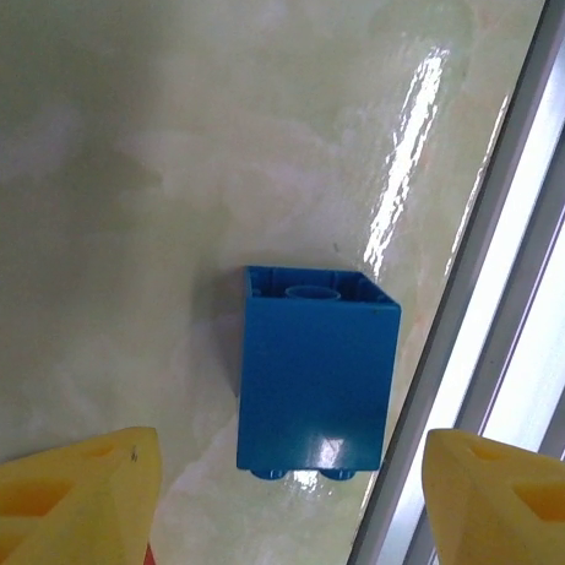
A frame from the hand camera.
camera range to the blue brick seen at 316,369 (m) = 0.100
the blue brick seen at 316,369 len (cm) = 4.8
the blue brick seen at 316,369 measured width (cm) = 3.2
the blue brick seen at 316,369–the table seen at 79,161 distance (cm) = 7.5
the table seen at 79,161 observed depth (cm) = 11.6
